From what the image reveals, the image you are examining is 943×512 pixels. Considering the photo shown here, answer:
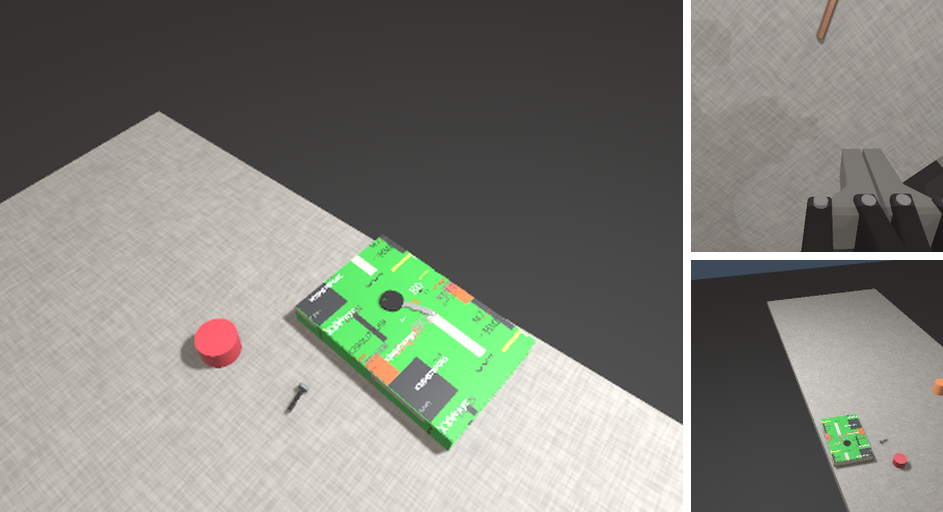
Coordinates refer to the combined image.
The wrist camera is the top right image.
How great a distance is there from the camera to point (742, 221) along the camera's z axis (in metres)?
0.41

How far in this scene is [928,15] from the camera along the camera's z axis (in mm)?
296

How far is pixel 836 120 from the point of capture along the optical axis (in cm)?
34.3

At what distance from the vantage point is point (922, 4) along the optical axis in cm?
29.0

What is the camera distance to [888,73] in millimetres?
322

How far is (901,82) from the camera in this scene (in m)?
0.33

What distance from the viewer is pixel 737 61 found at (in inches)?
11.63

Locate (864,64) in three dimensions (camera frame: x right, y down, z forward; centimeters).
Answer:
(5.2, -6.9, 31.3)

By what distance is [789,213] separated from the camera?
16.08 inches

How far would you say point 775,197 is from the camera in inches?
15.41

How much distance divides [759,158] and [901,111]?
18.8 centimetres

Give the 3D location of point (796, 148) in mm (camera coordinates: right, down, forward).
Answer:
(-27, 29, 356)

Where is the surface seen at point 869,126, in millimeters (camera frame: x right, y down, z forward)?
(65, 0, 352)
